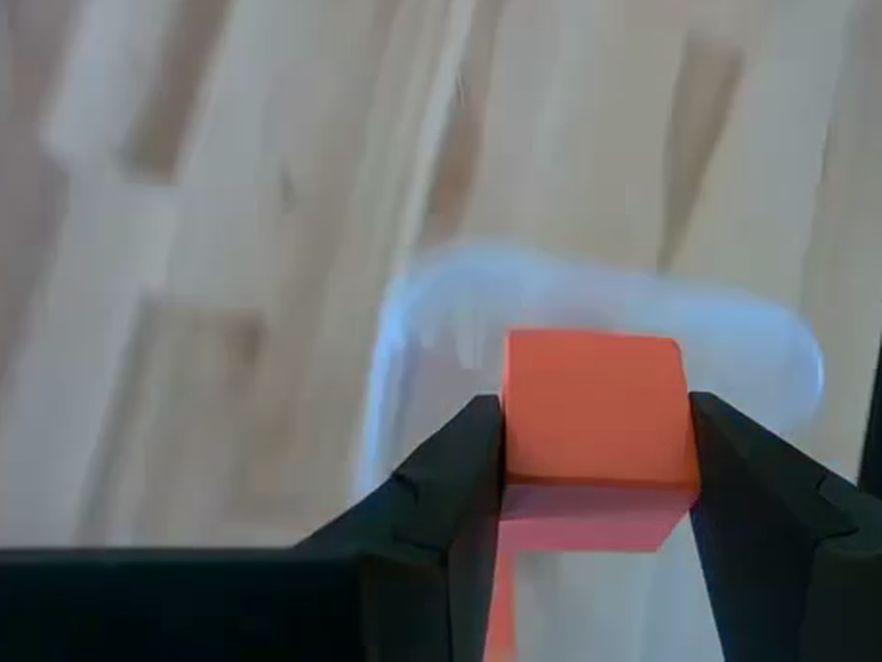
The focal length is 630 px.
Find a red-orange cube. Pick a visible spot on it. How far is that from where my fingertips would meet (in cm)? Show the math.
Where the fingertips would meet: pixel (594, 429), depth: about 11.0 cm
Red-orange cube: pixel (589, 415), depth: about 9.7 cm
Forward = object depth - fingertip depth = 9.7 - 11.0 = -1.3 cm
Right of the fingertips: about -0.2 cm
Down from the fingertips: about -0.4 cm
Straight-line distance = sqrt(forward^2 + right^2 + down^2) = sqrt((-1.3)^2 + (-0.2)^2 + (-0.4)^2) = 1.4 cm
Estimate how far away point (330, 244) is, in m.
0.240
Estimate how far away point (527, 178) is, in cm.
26.2
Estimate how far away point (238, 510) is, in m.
0.227
